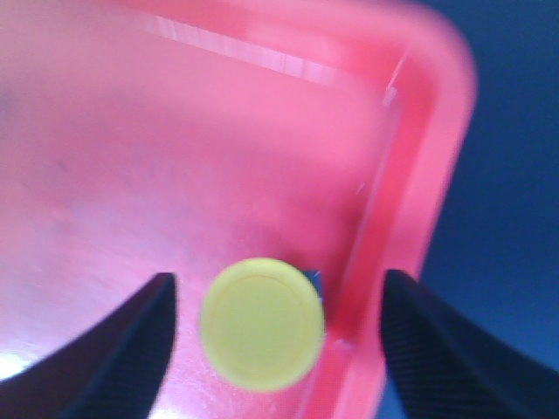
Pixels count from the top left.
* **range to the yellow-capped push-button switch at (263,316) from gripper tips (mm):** 19
